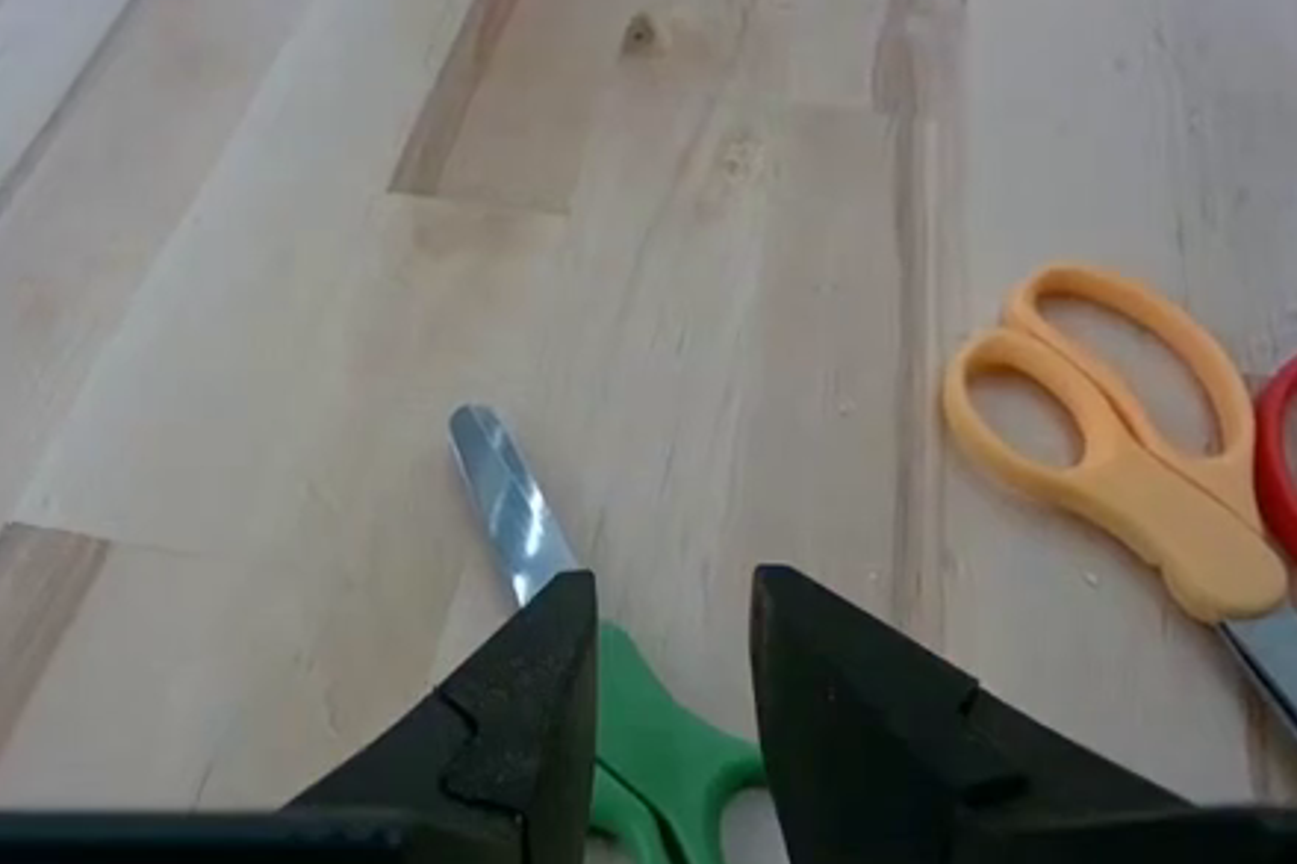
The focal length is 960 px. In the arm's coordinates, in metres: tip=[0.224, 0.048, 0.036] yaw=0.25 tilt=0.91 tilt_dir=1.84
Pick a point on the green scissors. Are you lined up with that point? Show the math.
Green scissors: pixel (638, 756)
Spot straight below the gripper: (662, 727)
Gap right in the picture: about -0.004 m
Gap up in the picture: about -0.004 m
Picture right, in the arm's axes = (cos(yaw), sin(yaw)) = (cos(0.25), sin(0.25)) = (0.969, 0.247)
Picture up, in the arm's axes = (-sin(yaw), cos(yaw)) = (-0.247, 0.969)
Move = gap right * picture right + gap up * picture up = -0.004 * (0.969, 0.247) + (-0.004) * (-0.247, 0.969) = (-0.003, -0.005) m
Target = tip + move = (0.224, 0.048) + (-0.003, -0.005) = (0.221, 0.043) m
Length of the move = sqrt((-0.003)^2 + (-0.005)^2) = 0.006 m
Lined up (within 0.02 m)? 0.006 < 0.02, so yes
